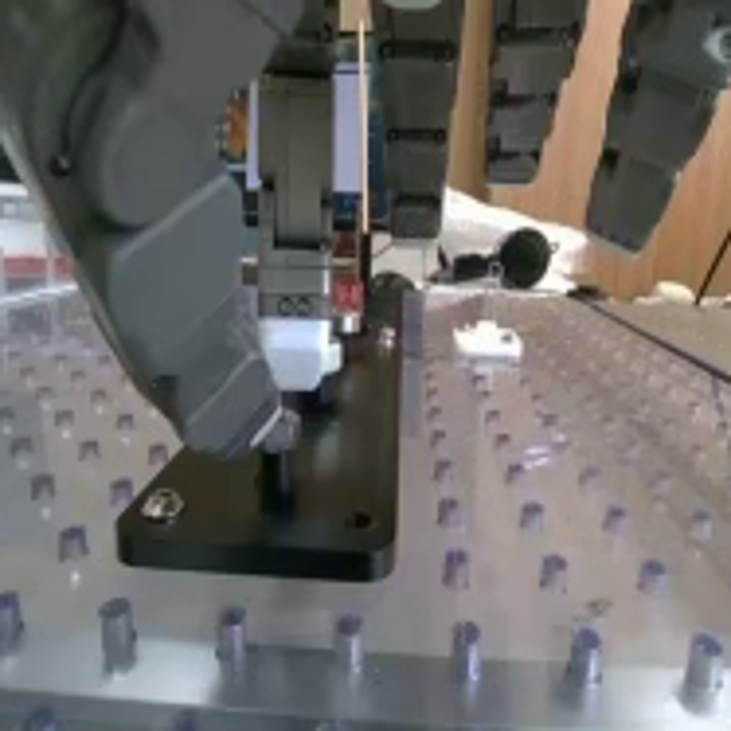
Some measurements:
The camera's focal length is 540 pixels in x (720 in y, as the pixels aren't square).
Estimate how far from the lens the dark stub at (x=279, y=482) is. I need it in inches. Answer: 5.8 in.
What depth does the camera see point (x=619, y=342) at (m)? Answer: 0.369 m.
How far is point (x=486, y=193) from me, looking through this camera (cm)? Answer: 273.5 cm.
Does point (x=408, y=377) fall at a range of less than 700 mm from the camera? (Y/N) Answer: Y.
